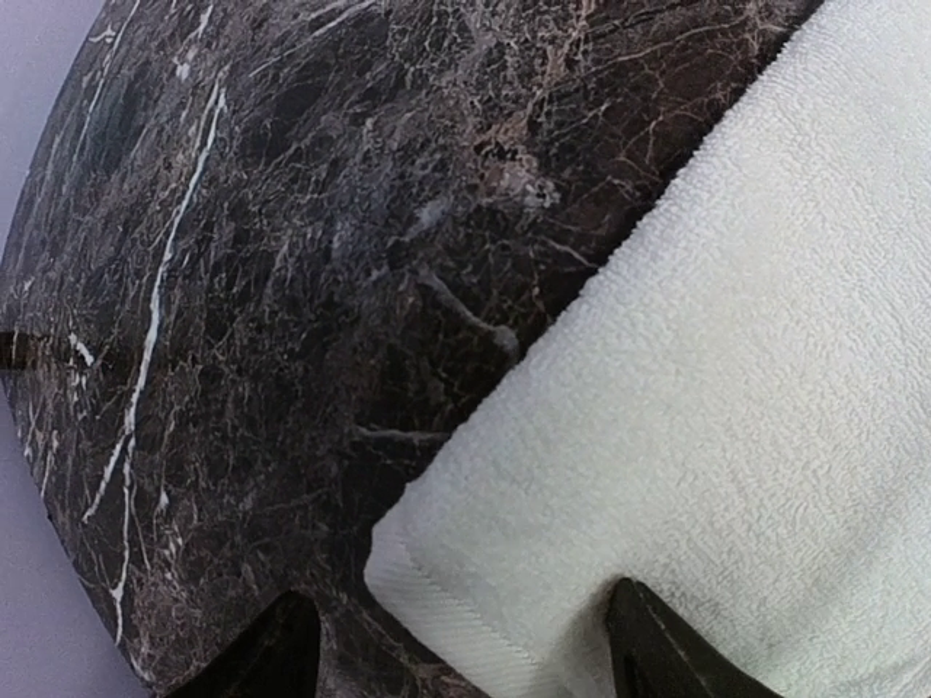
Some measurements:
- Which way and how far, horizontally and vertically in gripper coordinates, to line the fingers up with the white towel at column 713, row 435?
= 4.8 cm to the right, then 3.7 cm up
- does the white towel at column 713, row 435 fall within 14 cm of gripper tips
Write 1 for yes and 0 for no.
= 1
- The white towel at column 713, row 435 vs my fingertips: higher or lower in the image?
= higher
